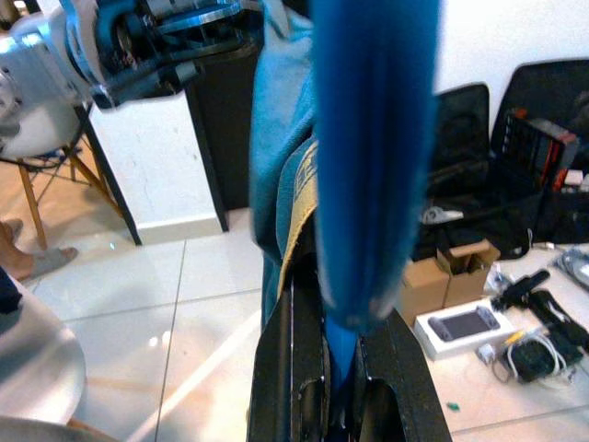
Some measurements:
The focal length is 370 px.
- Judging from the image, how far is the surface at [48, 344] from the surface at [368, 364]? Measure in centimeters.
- I get 78.9 cm.
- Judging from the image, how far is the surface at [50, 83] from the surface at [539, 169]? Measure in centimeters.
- I get 134.1 cm.
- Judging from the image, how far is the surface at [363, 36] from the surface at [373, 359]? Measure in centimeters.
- I get 5.3 cm.
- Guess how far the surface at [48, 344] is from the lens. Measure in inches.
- I'd say 26.5 in.
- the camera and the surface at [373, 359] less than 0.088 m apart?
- Yes
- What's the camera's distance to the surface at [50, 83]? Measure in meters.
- It's 0.246 m away.
